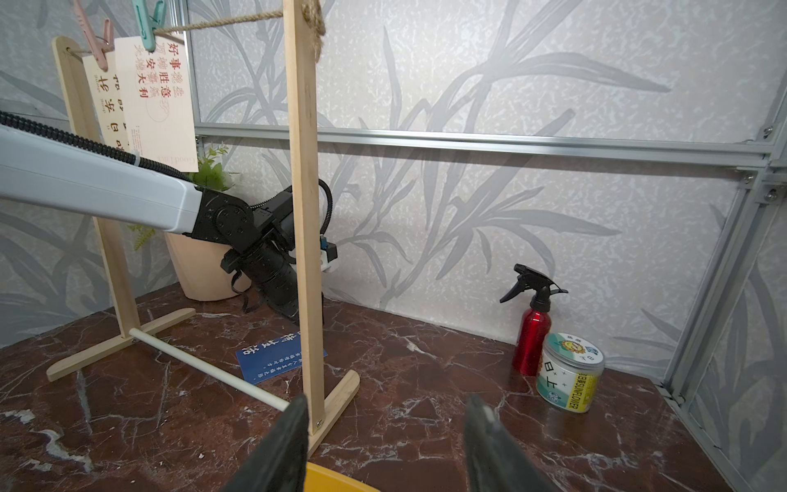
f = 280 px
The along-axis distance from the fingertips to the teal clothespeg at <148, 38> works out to 30.9 centimeters.
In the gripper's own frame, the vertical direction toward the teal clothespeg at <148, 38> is up.
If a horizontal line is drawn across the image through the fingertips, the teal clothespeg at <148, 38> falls above it.
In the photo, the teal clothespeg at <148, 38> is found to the left of the gripper.
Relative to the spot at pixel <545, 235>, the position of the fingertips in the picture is lower.
